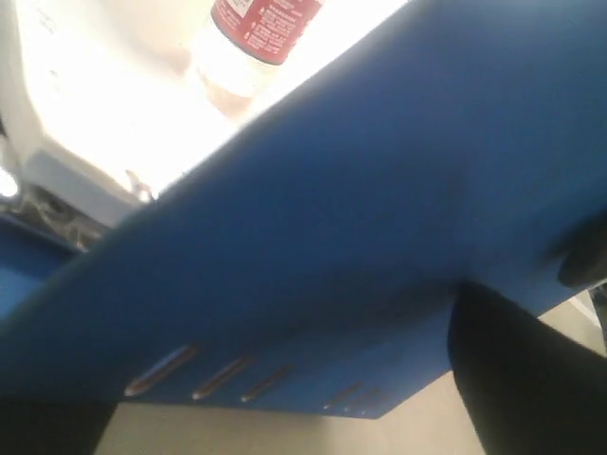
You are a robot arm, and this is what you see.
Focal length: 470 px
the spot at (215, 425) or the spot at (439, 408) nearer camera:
The spot at (215, 425).
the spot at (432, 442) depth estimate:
0.24 m.
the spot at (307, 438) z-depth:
0.20 m.
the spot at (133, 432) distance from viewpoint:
0.16 m.
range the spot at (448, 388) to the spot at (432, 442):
0.04 m.
